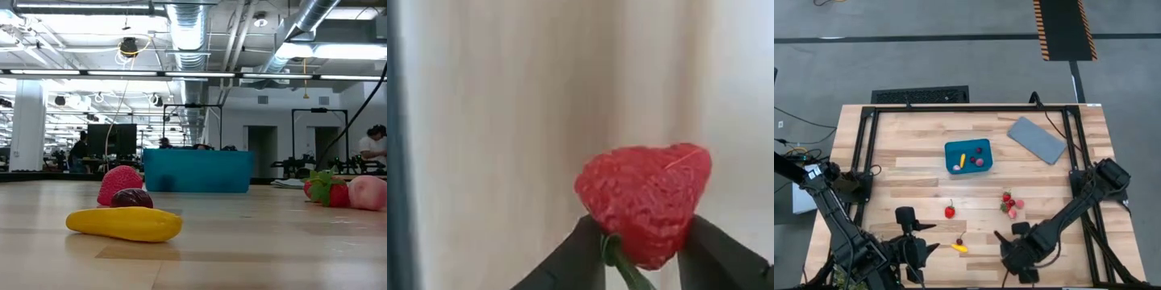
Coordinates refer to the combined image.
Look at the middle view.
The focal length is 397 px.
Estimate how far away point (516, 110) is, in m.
0.137
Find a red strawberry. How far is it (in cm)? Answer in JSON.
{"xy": [644, 203], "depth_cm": 9.2}
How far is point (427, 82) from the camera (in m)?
0.141
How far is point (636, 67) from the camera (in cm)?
12.6
